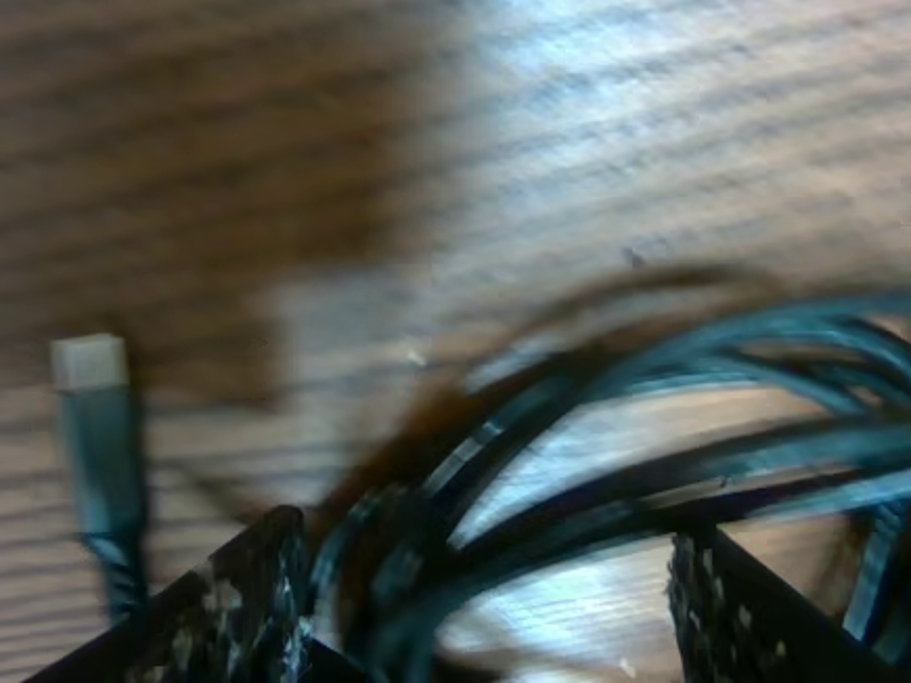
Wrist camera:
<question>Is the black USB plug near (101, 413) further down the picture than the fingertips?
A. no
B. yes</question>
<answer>A</answer>
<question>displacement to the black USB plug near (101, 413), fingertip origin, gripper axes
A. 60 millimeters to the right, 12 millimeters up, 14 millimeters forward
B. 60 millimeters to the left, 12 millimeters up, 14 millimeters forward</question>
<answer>B</answer>
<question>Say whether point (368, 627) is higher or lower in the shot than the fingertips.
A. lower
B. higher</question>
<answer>A</answer>
